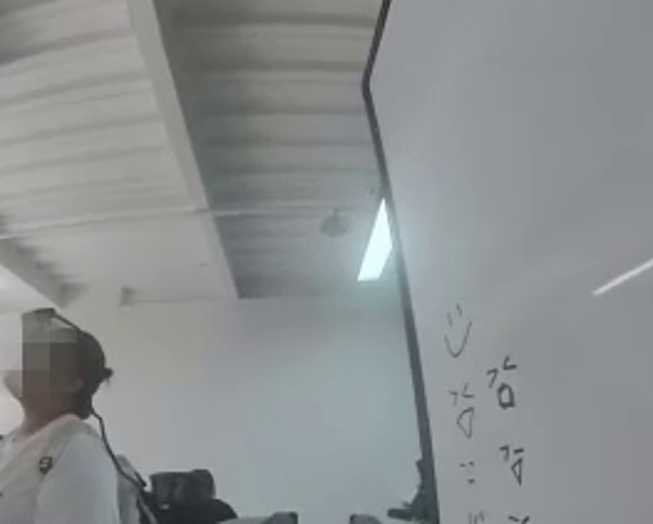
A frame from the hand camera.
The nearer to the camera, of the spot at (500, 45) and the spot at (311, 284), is the spot at (500, 45).
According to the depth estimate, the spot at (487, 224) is 0.22 meters from the camera.
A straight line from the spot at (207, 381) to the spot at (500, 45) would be 3.28 meters long.
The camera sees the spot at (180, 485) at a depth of 1.66 meters.
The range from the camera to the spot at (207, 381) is 3.05 meters.
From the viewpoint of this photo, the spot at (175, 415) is 2.87 meters away.
